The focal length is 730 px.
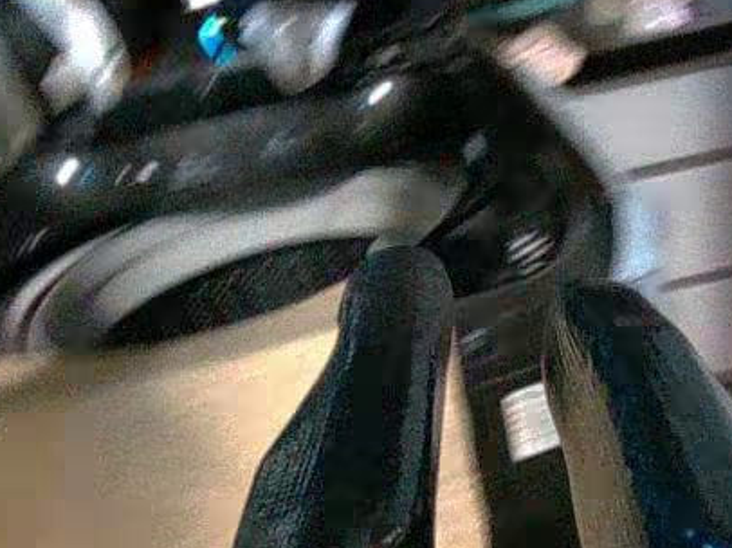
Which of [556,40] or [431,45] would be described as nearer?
[431,45]

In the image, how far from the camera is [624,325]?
0.081 meters

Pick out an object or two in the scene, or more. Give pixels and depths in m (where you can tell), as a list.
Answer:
- flat tan cardboard sheet [82, 511]
- black washing machine [312, 195]: 0.804 m

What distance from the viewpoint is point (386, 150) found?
709mm

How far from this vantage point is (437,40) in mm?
656

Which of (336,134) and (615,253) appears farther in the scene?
(336,134)

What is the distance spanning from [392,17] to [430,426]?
0.632 metres

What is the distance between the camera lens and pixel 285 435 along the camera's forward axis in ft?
0.228

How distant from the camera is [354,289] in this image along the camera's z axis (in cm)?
8.8

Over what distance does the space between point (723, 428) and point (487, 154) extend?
1.541ft

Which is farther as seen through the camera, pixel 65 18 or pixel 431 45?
pixel 431 45

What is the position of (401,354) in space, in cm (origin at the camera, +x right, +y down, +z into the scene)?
(0.4, 0.8, 7.4)

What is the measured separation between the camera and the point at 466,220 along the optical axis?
473 millimetres

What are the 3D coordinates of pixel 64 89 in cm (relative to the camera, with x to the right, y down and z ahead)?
(-11.1, -6.9, 27.7)

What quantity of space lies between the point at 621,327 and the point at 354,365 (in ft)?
0.103

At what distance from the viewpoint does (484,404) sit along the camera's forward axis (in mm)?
377

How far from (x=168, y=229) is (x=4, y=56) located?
541 mm

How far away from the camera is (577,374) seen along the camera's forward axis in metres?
0.086
